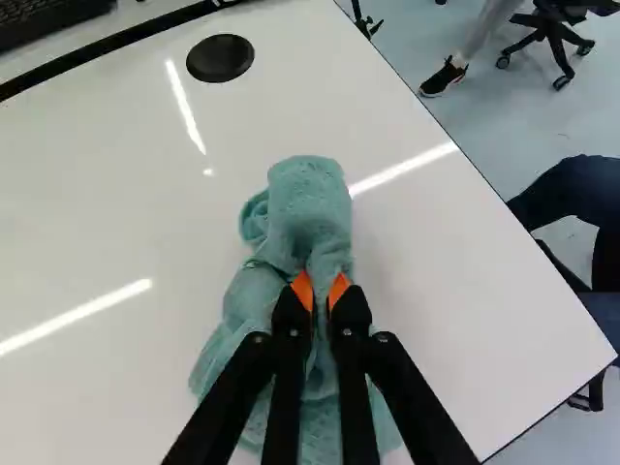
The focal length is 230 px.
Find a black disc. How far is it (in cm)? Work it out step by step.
Pixel: (220, 57)
Opposite edges: (187, 58), (253, 58)
Size in pixels = 253 - 187 = 66 px
Physical size ≈ 8.8 cm
Depth = focal length * physical size / size in pixels = 230 * 8.8 / 66 = 30.7 cm
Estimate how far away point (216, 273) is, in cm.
21.7
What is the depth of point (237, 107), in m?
0.28
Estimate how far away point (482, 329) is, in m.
0.20
